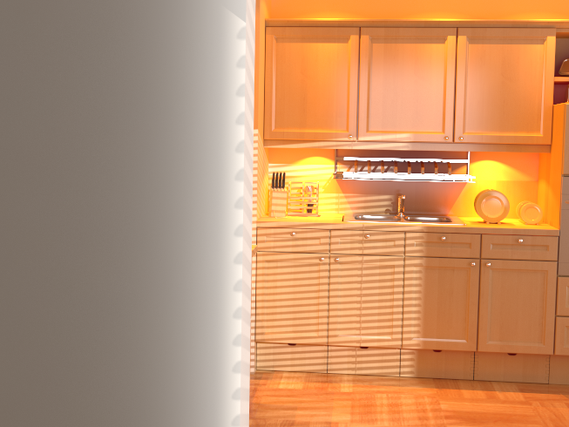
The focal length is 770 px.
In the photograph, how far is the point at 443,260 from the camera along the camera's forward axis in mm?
4646

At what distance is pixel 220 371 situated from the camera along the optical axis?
1160mm

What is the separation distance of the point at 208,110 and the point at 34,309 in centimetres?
41

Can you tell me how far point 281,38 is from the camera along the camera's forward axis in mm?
4879

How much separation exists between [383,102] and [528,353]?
176 centimetres

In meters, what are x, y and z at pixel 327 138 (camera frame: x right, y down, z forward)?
(0.27, -0.47, 4.91)

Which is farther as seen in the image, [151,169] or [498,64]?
[498,64]

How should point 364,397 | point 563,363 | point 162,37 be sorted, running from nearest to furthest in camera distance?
1. point 162,37
2. point 364,397
3. point 563,363

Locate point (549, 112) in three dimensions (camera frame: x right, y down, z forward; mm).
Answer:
(1634, -622, 4759)

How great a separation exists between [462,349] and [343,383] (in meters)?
0.74

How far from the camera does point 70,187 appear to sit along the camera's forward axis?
3.79 feet

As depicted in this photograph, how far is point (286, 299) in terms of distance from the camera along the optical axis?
4.77 metres

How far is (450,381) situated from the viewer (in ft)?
15.6

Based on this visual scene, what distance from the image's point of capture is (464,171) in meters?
5.17

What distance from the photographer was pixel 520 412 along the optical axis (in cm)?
424

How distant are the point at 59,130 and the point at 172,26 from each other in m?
0.23

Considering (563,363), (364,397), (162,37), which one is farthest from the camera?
(563,363)

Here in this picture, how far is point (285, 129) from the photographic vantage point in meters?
4.93

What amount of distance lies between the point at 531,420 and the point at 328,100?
2220mm

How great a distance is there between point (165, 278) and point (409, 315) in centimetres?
370

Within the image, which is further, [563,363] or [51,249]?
[563,363]

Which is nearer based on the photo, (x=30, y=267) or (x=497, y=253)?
(x=30, y=267)

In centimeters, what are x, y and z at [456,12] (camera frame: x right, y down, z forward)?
(113, -133, 508)
